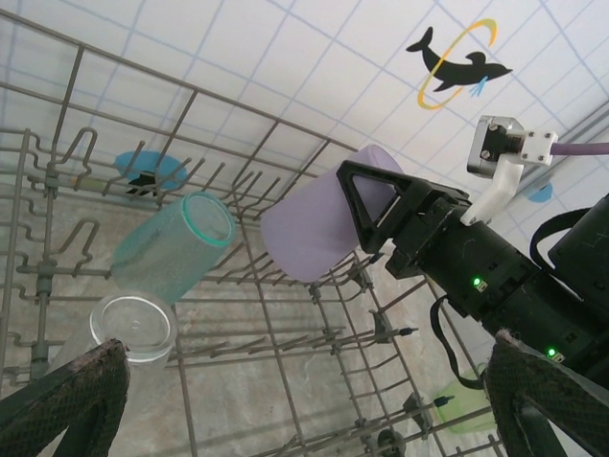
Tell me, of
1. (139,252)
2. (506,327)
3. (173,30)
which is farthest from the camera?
(173,30)

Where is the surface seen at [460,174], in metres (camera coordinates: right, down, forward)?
(0.289, -0.099, 0.694)

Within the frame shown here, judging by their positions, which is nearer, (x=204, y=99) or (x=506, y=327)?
(x=506, y=327)

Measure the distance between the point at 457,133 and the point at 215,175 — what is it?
387 millimetres

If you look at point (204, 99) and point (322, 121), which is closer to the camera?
point (204, 99)

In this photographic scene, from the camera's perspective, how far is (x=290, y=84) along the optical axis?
44.4cm

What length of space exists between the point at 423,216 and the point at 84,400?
22.1 centimetres

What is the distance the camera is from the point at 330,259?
34.0cm

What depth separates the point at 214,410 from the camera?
0.365 meters

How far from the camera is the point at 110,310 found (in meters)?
0.247

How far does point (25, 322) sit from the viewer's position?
31.6 cm

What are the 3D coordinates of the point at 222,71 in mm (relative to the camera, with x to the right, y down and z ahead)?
(-88, -170, 405)

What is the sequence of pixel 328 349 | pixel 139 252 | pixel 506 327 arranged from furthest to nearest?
pixel 328 349 > pixel 139 252 > pixel 506 327

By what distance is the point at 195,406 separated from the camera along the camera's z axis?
0.357 meters

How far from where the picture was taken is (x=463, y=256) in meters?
0.256

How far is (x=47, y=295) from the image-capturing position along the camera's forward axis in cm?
31.0

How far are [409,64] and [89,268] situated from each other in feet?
1.439

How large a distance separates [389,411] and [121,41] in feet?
1.746

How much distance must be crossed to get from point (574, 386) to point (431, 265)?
20.9cm

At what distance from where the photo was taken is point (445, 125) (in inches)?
22.75

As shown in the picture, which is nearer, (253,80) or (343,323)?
(253,80)

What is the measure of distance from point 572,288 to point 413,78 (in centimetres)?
35.9

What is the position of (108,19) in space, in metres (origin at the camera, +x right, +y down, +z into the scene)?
(-0.176, -0.188, 0.335)
